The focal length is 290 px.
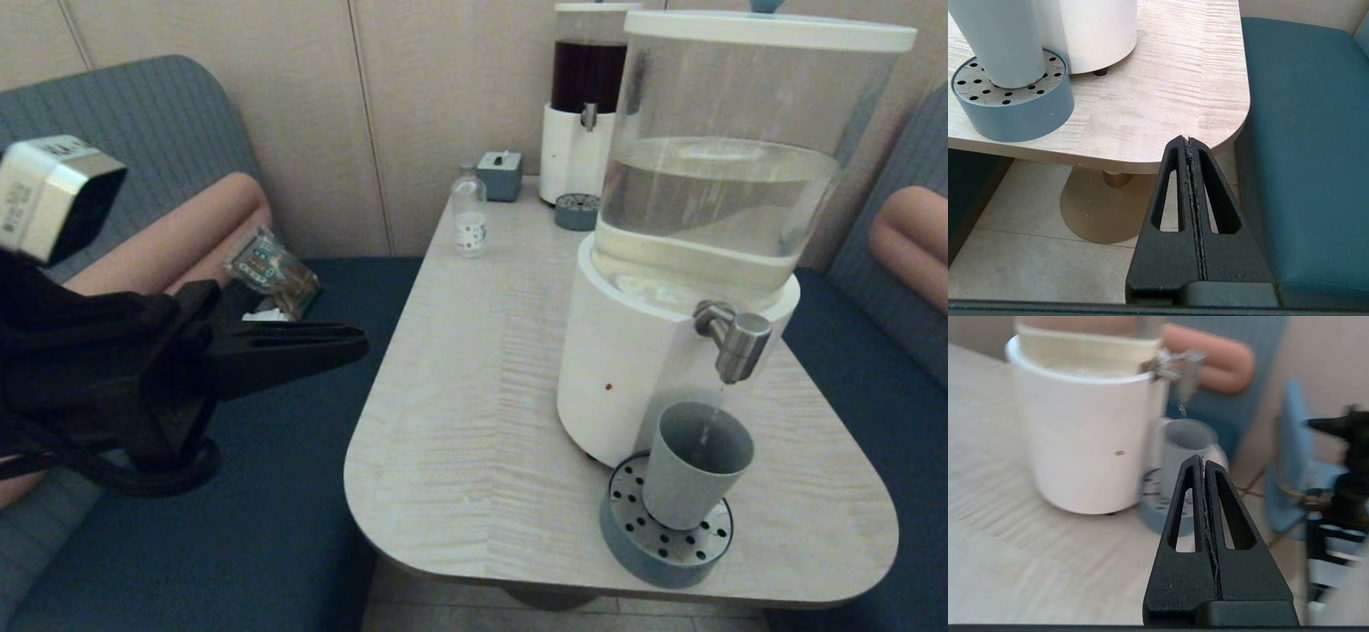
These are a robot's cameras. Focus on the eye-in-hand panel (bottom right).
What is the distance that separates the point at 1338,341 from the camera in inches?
42.51

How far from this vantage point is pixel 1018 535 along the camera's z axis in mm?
461

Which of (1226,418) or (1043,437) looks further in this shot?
(1226,418)

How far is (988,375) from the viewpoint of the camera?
2.816 feet

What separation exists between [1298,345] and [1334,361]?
0.523ft

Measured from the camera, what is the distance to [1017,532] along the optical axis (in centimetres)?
46.5

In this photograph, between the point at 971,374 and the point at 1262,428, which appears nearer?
the point at 971,374

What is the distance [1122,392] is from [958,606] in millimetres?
338

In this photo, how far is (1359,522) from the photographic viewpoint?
1.875 ft

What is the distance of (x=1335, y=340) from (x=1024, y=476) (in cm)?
119.2

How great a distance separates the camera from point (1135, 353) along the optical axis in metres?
0.361

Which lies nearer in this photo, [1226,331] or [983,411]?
[983,411]

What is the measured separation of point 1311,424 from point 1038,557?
0.518 meters

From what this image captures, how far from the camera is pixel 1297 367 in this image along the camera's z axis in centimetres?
118.0

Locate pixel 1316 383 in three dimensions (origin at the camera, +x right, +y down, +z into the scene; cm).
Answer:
(67.5, -38.6, 119.2)

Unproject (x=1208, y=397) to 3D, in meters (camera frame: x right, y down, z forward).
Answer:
(0.243, -0.371, 1.385)

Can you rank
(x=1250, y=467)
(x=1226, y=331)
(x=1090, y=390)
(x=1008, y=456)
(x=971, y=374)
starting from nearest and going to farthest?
1. (x=1090, y=390)
2. (x=1008, y=456)
3. (x=971, y=374)
4. (x=1226, y=331)
5. (x=1250, y=467)

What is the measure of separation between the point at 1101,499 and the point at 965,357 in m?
0.795

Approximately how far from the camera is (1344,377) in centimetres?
114.2

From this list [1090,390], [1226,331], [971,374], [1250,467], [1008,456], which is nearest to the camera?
[1090,390]

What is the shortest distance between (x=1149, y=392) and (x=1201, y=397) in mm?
1066

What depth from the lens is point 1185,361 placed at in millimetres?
364

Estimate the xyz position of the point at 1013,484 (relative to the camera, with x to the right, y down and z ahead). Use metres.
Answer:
(-0.267, 0.020, 0.546)
